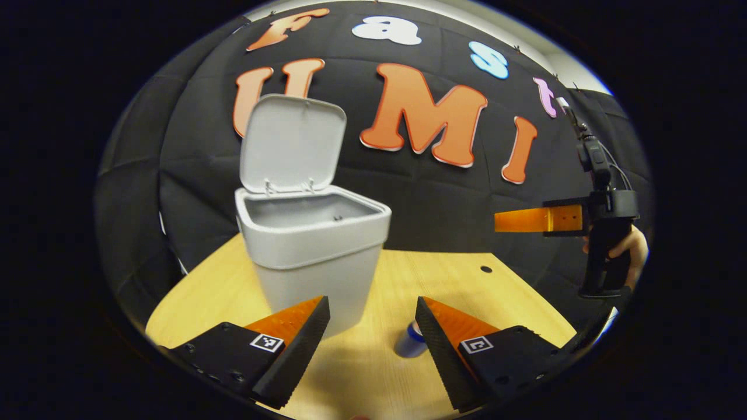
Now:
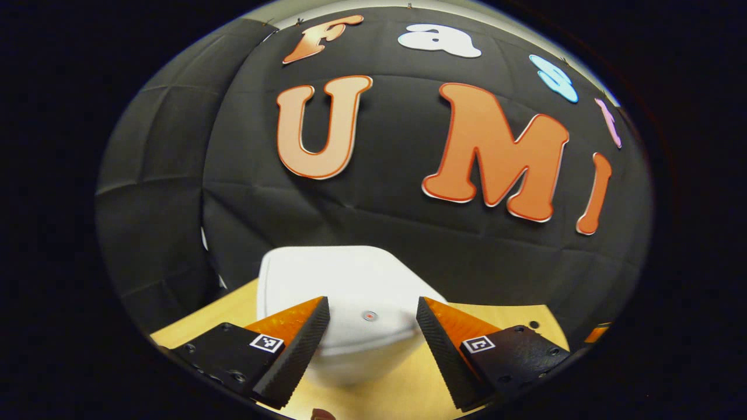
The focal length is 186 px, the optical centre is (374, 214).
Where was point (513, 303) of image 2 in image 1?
[460, 249]
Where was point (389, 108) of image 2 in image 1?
[333, 80]
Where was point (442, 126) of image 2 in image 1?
[377, 94]
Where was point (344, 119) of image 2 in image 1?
[297, 92]
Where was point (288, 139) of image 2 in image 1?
[243, 112]
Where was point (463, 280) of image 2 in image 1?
[404, 223]
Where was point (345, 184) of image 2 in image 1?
hidden
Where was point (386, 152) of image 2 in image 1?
hidden
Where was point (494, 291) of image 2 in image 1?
[436, 234]
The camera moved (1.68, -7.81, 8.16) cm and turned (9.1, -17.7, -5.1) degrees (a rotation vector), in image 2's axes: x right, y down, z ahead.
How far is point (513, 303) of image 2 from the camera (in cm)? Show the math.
Match in image 1: (460, 249)
Lens distortion: too large to triangulate
Estimated depth ≈ 46.6 cm
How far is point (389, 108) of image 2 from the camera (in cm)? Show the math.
Match in image 1: (333, 80)
Lens distortion: too large to triangulate
Estimated depth ≈ 40.5 cm
